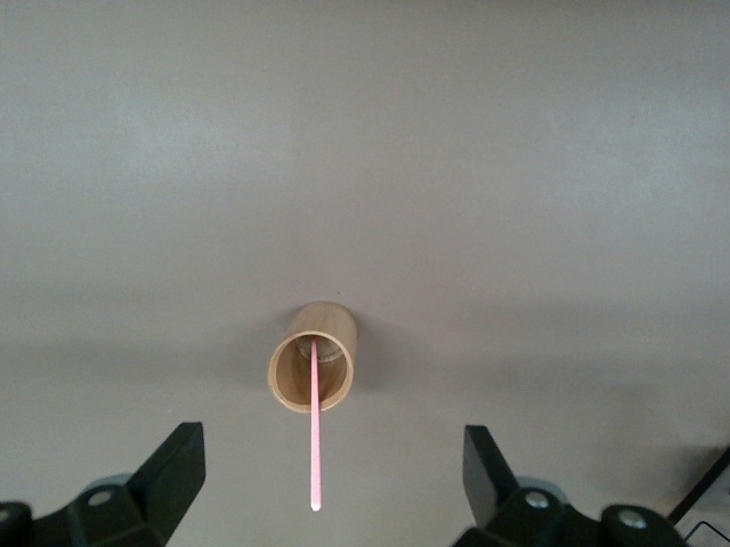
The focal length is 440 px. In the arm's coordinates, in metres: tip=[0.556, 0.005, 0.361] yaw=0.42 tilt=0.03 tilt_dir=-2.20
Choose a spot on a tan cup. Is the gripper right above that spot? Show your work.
Tan cup: at (327, 321)
Spot straight below the gripper: (363, 286)
Offset right in the image: about -0.033 m
Offset up in the image: about -0.022 m
Image right, in the arm's axes = (cos(yaw), sin(yaw)) = (cos(0.42), sin(0.42)) = (0.913, 0.408)
Image up, in the arm's axes = (-sin(yaw), cos(yaw)) = (-0.408, 0.913)
Move = offset right * image right + offset up * image up = -0.033 * (0.913, 0.408) + (-0.022) * (-0.408, 0.913) = (-0.021, -0.034) m
New position = tip + move = (0.556, 0.005) + (-0.021, -0.034) = (0.535, -0.029) m
Distance to move = sqrt((-0.021)^2 + (-0.034)^2) = 0.040 m
Lined up (within 0.02 m)? 0.040 >= 0.02, so no
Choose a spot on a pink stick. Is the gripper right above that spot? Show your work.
Pink stick: at (315, 495)
Spot straight below the gripper: (363, 286)
Offset right in the image: about -0.033 m
Offset up in the image: about -0.133 m
Image right, in the arm's axes = (cos(yaw), sin(yaw)) = (cos(0.42), sin(0.42)) = (0.913, 0.408)
Image up, in the arm's axes = (-sin(yaw), cos(yaw)) = (-0.408, 0.913)
Move = offset right * image right + offset up * image up = -0.033 * (0.913, 0.408) + (-0.133) * (-0.408, 0.913) = (0.024, -0.135) m
New position = tip + move = (0.556, 0.005) + (0.024, -0.135) = (0.580, -0.130) m
Distance to move = sqrt(0.024^2 + (-0.135)^2) = 0.137 m
Lined up (within 0.02 m)? 0.137 >= 0.02, so no
